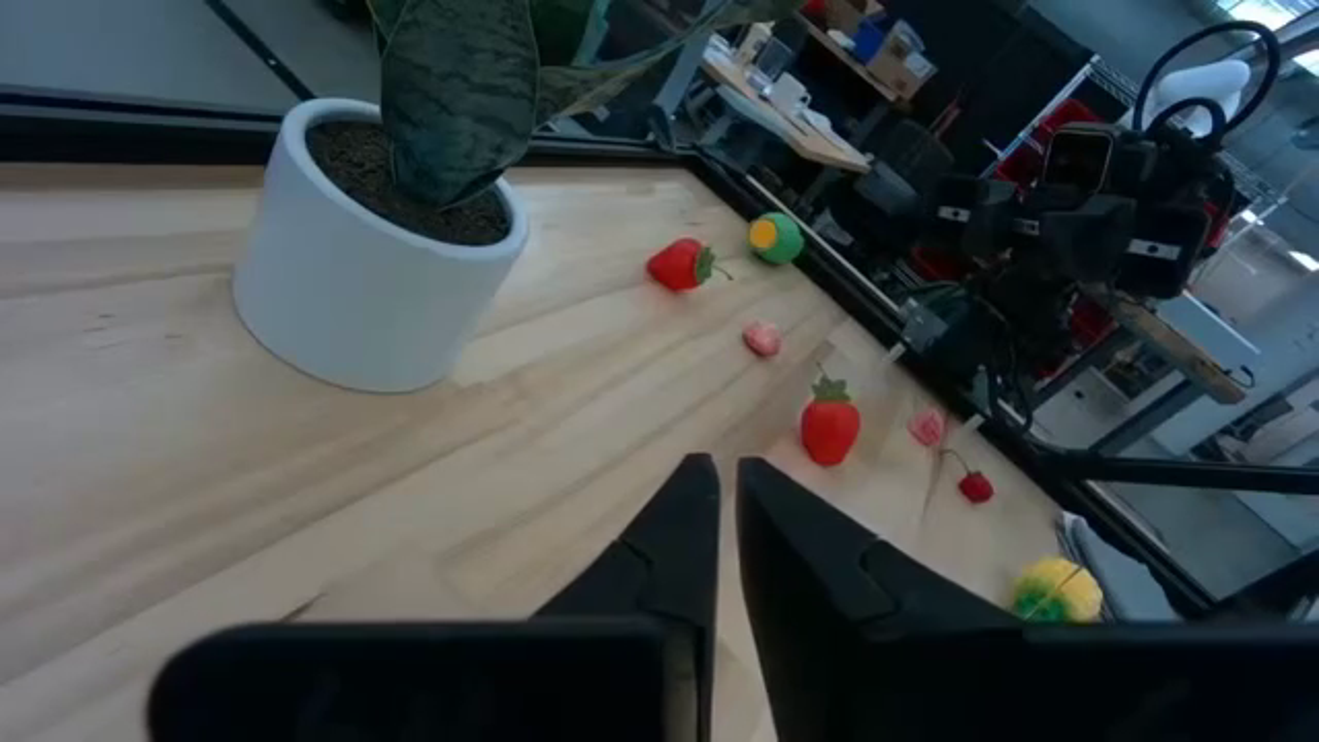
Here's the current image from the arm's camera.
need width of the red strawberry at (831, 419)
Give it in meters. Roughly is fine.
My estimate is 0.04 m.
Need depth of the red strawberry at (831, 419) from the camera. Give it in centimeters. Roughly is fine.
It's about 44 cm away.
